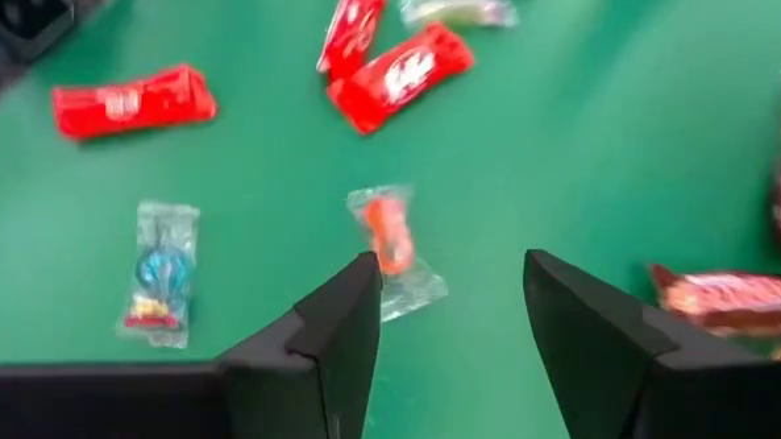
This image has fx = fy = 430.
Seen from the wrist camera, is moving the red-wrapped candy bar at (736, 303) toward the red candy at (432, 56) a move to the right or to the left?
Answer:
left
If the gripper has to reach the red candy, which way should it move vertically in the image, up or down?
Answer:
up
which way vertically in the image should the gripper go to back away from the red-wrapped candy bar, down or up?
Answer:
up
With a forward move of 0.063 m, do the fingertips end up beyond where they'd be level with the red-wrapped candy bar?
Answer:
no
